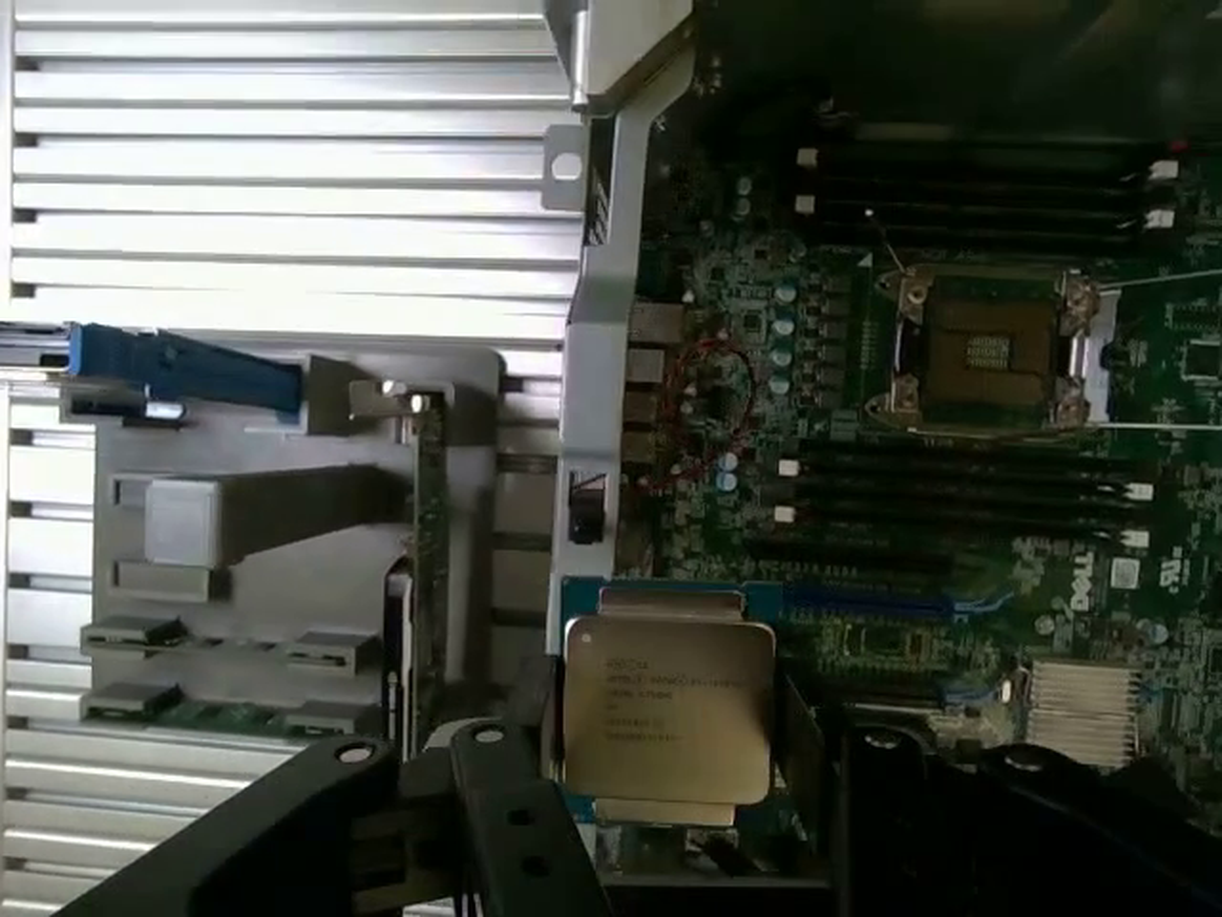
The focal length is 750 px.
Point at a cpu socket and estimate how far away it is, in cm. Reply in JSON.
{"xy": [999, 344], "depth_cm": 33.7}
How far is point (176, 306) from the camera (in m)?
0.39
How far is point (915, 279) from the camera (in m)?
0.34
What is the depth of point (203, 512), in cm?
24.1
